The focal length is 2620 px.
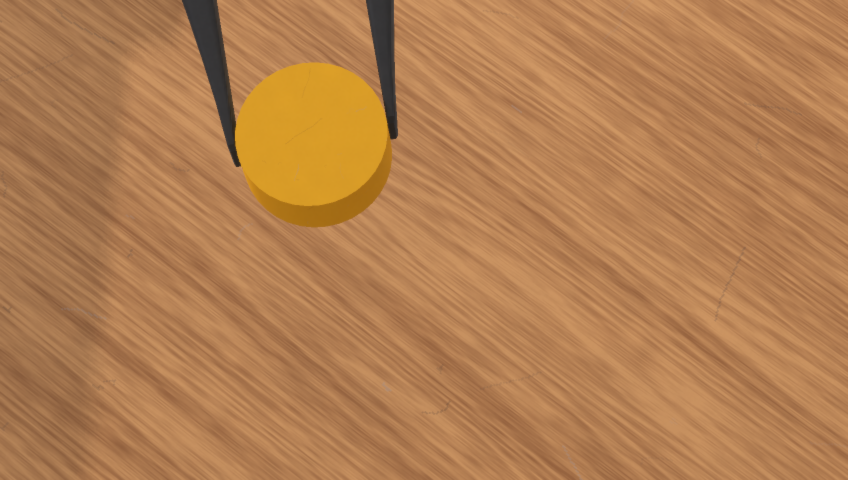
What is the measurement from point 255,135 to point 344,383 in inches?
9.01

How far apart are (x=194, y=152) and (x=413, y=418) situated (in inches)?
5.58

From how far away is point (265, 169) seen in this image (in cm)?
78.6

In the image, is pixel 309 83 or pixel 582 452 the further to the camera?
pixel 582 452

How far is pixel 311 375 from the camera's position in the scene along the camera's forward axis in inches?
39.46

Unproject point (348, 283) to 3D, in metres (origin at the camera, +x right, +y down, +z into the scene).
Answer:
(-0.029, 0.017, 1.017)

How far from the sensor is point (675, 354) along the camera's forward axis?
1.00 metres

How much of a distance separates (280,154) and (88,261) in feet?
0.83

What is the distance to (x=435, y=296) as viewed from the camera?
3.330 ft

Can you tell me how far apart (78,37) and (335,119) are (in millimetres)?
297

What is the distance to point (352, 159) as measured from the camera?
2.578 ft

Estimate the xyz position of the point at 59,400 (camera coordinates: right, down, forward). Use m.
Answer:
(-0.139, 0.061, 0.999)

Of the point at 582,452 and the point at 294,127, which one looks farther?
the point at 582,452

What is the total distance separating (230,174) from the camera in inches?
40.80

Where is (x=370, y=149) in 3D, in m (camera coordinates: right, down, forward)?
(-0.016, -0.027, 0.787)

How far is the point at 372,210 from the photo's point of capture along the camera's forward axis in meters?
1.03

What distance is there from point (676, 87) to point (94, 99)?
0.764 feet

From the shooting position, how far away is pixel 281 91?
2.605 ft

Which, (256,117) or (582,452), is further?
(582,452)

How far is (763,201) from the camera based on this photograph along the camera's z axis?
1030 millimetres
